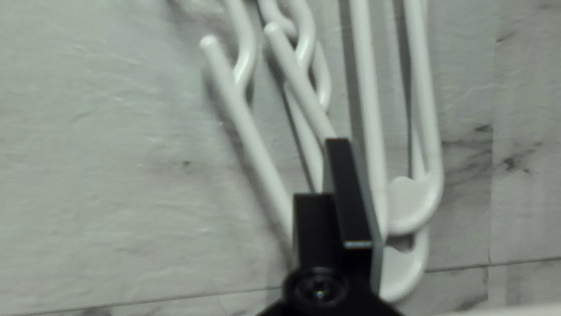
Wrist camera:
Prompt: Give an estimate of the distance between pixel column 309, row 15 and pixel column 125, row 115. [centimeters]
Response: 6.3

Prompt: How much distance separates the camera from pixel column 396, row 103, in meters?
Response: 0.219

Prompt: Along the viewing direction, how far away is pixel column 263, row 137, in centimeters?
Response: 19.3

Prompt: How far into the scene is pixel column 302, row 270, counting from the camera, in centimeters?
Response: 10.8

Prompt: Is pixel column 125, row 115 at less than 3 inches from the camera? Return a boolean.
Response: False

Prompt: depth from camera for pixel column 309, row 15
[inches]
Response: 7.6

